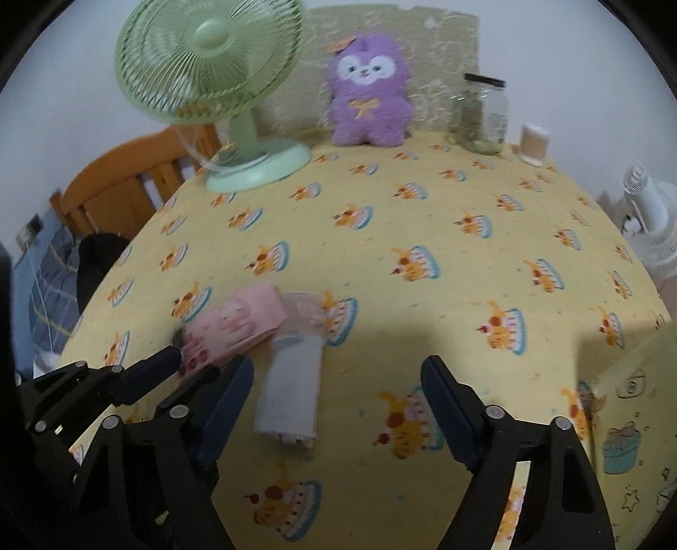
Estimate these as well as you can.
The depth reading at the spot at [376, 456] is 0.107 meters.
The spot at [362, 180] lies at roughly 0.289 meters from the camera.
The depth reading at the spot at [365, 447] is 0.111 meters.
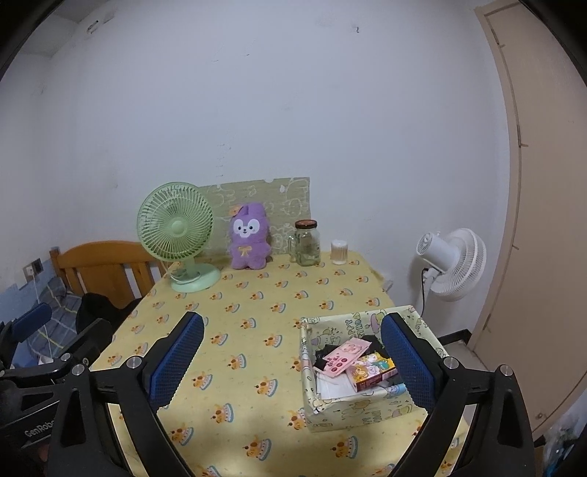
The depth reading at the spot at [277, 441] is 0.228 meters.
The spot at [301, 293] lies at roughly 0.589 meters from the camera.
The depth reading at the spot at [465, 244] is 0.641 meters.
